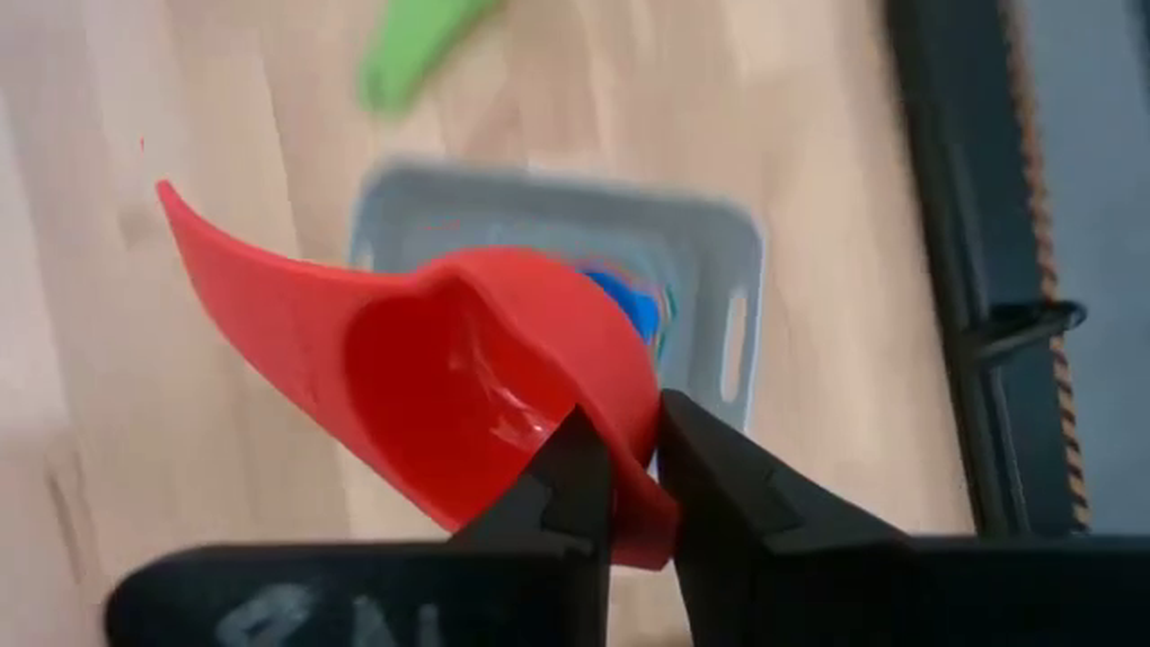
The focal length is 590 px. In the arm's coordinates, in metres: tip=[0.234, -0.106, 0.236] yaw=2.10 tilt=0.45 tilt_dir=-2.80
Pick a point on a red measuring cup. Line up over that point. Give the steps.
Red measuring cup: pixel (437, 360)
Going straight down, the gripper lands at: (559, 386)
Error right in the picture ≈ -0.039 m
Error up in the picture ≈ 0.012 m
Picture right, in the arm's axes = (cos(yaw), sin(yaw)) = (cos(2.10), sin(2.10)) = (-0.505, 0.863)
Picture up, in the arm's axes = (-sin(yaw), cos(yaw)) = (-0.863, -0.505)
Move = error right * picture right + error up * picture up = -0.039 * (-0.505, 0.863) + 0.012 * (-0.863, -0.505) = (0.009, -0.040) m
Goal = tip + move = (0.234, -0.106) + (0.009, -0.040) = (0.243, -0.146) m
Distance to move = sqrt(0.009^2 + (-0.040)^2) = 0.041 m
Lined up before the move (within 0.02 m)? 0.041 >= 0.02, so no
